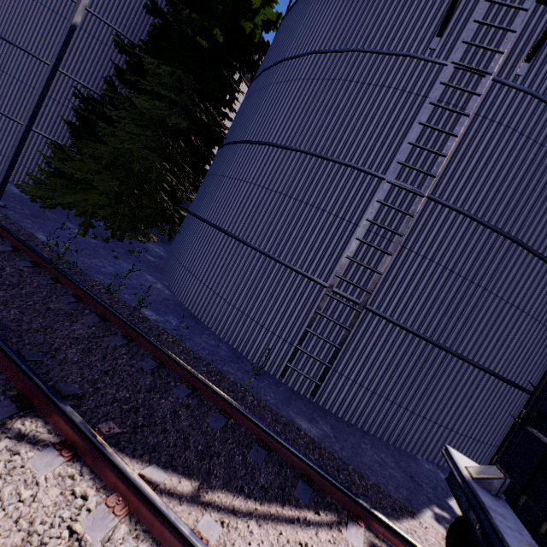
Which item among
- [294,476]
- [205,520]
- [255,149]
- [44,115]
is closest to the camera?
[205,520]

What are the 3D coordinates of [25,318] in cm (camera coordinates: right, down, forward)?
(-394, 71, 434)

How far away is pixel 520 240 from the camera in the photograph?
6.61 m

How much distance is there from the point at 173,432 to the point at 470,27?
10.2 m

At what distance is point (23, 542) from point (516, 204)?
9.66 metres

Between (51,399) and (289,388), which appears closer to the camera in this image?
(51,399)

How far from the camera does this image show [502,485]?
3.12m

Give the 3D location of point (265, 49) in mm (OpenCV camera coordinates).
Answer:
(-375, -10311, 12617)

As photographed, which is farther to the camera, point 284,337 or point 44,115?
point 44,115

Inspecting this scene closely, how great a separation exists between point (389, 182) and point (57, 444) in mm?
7337

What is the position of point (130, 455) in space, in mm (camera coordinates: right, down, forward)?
(-1593, 2030, 3043)

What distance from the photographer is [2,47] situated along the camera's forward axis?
12820 millimetres

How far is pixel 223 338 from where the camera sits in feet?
26.3

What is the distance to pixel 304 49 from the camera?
887cm

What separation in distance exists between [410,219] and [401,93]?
336cm

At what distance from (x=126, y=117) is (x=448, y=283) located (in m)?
12.6

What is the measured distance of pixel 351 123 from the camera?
291 inches

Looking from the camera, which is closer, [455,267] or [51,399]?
[51,399]

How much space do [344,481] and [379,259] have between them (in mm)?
4700

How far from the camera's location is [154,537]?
243cm

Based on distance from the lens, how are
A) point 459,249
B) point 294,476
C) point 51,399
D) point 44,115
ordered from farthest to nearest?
point 44,115
point 459,249
point 294,476
point 51,399

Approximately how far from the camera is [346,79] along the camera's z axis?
7641 millimetres

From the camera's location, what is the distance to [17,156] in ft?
29.9
